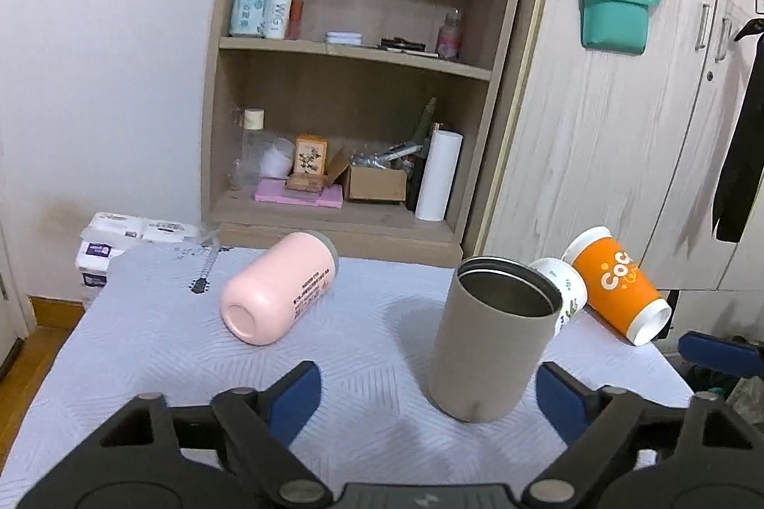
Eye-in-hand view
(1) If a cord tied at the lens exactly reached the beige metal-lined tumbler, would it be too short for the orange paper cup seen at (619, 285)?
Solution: yes
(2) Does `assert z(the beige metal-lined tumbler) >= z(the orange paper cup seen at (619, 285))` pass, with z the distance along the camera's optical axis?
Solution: no
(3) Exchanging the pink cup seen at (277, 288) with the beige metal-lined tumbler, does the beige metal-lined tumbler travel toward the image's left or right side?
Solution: left
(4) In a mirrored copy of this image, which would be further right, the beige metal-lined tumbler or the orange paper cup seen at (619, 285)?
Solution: the beige metal-lined tumbler
